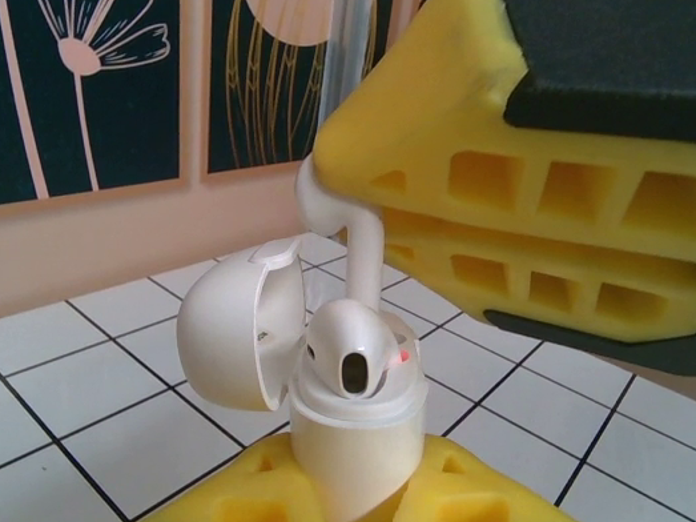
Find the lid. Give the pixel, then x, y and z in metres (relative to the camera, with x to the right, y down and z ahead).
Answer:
(240,333), at (-0.015, 0.010, 0.071)

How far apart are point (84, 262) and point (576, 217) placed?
23.71 inches

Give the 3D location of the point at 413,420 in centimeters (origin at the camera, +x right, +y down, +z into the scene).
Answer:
(0.9, 2.2, 7.3)

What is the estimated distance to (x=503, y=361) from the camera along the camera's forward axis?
0.571 meters

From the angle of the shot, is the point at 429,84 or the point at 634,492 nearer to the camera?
the point at 429,84

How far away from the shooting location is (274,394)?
0.078 meters

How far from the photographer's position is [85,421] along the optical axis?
15.86 inches

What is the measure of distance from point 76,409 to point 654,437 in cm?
51.1

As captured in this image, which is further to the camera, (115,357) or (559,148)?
(115,357)

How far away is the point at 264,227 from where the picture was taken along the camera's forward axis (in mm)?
797

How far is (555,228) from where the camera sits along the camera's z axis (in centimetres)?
7.6

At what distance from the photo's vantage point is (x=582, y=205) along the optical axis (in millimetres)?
74

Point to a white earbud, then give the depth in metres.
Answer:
(359,354), 0.071 metres

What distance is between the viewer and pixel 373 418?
70mm

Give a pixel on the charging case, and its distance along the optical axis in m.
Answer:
(353,448), 0.070 m

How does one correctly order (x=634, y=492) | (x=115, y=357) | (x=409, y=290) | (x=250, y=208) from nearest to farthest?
1. (x=634, y=492)
2. (x=115, y=357)
3. (x=409, y=290)
4. (x=250, y=208)

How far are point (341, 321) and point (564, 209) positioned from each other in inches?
1.38

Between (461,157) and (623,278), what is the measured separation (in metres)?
0.031

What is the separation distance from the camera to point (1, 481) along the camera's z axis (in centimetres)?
34.1

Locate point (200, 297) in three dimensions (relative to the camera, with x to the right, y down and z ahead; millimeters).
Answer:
(-21, 5, 75)
